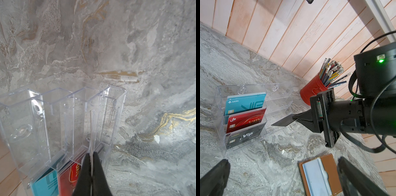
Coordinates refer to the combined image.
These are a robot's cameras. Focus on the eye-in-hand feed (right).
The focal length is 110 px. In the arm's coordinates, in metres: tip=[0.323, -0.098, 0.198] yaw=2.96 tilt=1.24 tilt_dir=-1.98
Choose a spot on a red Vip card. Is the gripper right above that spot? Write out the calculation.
Red Vip card: pixel (248, 118)
Going straight down, the gripper lands at: (229, 186)
Gap right in the image ≈ -0.006 m, ignoring height (the point only appears right of the landing spot because of the viewpoint)
Gap up in the image ≈ 0.107 m
Image right, in the arm's axes = (cos(yaw), sin(yaw)) = (cos(2.96), sin(2.96)) = (-0.984, 0.181)
Image up, in the arm's axes = (-sin(yaw), cos(yaw)) = (-0.181, -0.984)
Move = gap right × image right + gap up × image up = -0.006 × (-0.984, 0.181) + 0.107 × (-0.181, -0.984) = (-0.013, -0.106) m
New position = tip + move = (0.323, -0.098) + (-0.013, -0.106) = (0.310, -0.204) m
Distance to move = √((-0.013)² + (-0.106)²) = 0.107 m
Lined up (within 0.02 m)? 0.107 ≥ 0.02, so no
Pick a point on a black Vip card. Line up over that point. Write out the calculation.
Black Vip card: pixel (246, 136)
Going straight down, the gripper lands at: (229, 186)
Gap right in the image ≈ 0.007 m
Gap up in the image ≈ 0.086 m
Image right, in the arm's axes = (cos(yaw), sin(yaw)) = (cos(2.96), sin(2.96)) = (-0.984, 0.181)
Image up, in the arm's axes = (-sin(yaw), cos(yaw)) = (-0.181, -0.984)
Move = gap right × image right + gap up × image up = 0.007 × (-0.984, 0.181) + 0.086 × (-0.181, -0.984) = (-0.022, -0.083) m
New position = tip + move = (0.323, -0.098) + (-0.022, -0.083) = (0.301, -0.181) m
Distance to move = √((-0.022)² + (-0.083)²) = 0.086 m
Lined up before the move (within 0.02 m)? 0.086 ≥ 0.02, so no
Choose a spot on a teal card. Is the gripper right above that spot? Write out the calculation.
Teal card: pixel (246, 103)
Going straight down, the gripper lands at: (229, 186)
Gap right in the image ≈ -0.023 m, ignoring height (the point only appears right of the landing spot because of the viewpoint)
Gap up in the image ≈ 0.124 m
Image right, in the arm's axes = (cos(yaw), sin(yaw)) = (cos(2.96), sin(2.96)) = (-0.984, 0.181)
Image up, in the arm's axes = (-sin(yaw), cos(yaw)) = (-0.181, -0.984)
Move = gap right × image right + gap up × image up = -0.023 × (-0.984, 0.181) + 0.124 × (-0.181, -0.984) = (0.000, -0.126) m
New position = tip + move = (0.323, -0.098) + (0.000, -0.126) = (0.323, -0.224) m
Distance to move = √(0.000² + (-0.126)²) = 0.126 m
Lined up (within 0.02 m)? 0.126 ≥ 0.02, so no
